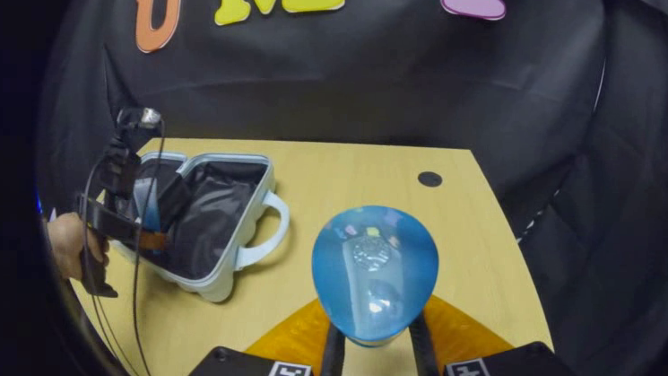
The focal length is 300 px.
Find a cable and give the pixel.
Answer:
(134, 301)

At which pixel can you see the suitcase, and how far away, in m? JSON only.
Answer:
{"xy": [223, 283], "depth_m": 0.376}

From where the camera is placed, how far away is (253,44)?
23.13 inches

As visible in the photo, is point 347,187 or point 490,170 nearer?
point 347,187

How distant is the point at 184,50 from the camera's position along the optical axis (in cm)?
63.2

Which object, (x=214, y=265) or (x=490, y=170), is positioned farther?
(x=490, y=170)

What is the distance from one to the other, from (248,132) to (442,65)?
0.554m

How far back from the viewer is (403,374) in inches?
11.03

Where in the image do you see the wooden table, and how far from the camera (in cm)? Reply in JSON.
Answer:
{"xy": [358, 193], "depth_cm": 58.6}

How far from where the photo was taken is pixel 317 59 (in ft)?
1.933

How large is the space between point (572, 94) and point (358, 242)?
2.632 feet

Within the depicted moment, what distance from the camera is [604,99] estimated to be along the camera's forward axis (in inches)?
18.72

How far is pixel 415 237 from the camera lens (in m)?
0.094

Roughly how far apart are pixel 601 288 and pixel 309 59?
43.36 inches

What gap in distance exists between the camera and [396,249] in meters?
0.091

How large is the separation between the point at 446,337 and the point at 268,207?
1.625 feet

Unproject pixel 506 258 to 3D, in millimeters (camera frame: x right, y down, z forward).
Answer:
(290, 149, 409)

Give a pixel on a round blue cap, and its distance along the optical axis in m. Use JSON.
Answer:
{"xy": [376, 269], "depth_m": 0.087}

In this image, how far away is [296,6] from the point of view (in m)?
0.507

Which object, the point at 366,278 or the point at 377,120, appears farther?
the point at 377,120

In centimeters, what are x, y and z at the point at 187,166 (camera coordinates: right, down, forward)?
(-33.8, -4.6, 58.4)
